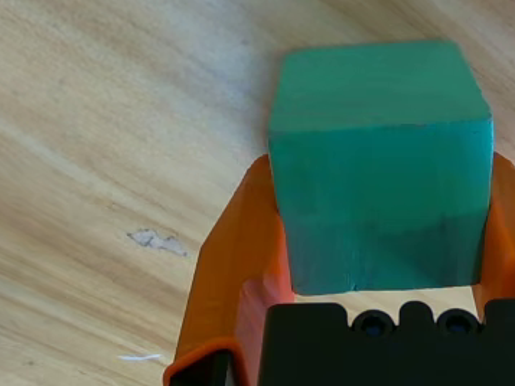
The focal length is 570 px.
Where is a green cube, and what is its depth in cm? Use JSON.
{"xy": [380, 127], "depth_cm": 10.2}
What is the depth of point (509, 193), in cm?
11.5
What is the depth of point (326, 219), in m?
0.112
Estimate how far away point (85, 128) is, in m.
0.147
